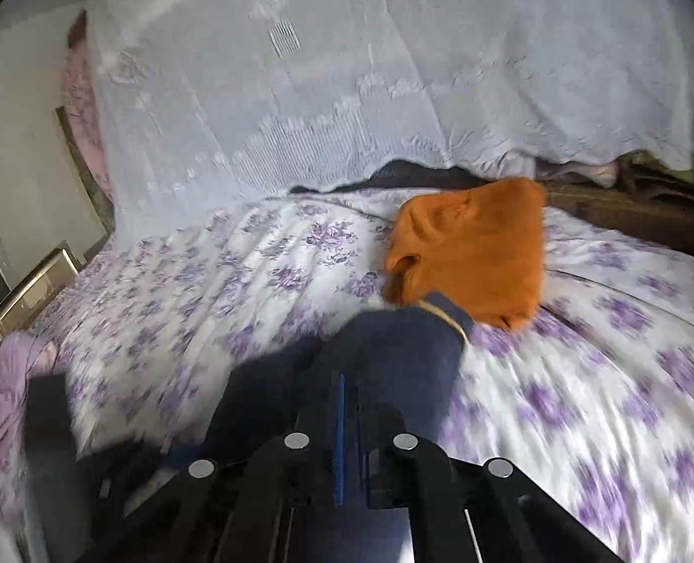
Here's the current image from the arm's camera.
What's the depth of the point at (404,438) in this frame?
7.6 centimeters

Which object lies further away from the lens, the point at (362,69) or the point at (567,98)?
The point at (362,69)

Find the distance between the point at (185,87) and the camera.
54.4 centimeters

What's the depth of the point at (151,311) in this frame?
40.6 centimeters

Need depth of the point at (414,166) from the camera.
53.1 centimeters

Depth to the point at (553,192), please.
40.2 centimeters

